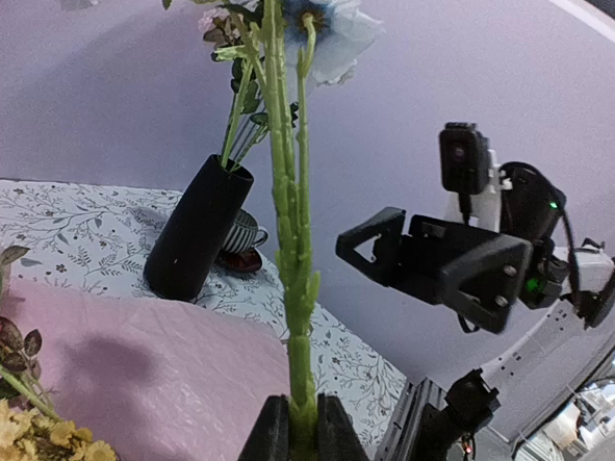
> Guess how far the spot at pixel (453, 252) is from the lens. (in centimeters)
25.4
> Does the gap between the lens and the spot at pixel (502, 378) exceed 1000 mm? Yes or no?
No.
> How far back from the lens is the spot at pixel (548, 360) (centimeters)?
62.4
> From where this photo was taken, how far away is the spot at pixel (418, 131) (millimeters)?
735
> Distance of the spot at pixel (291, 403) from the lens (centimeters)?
8.3
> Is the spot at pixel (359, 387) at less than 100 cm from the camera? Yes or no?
Yes.
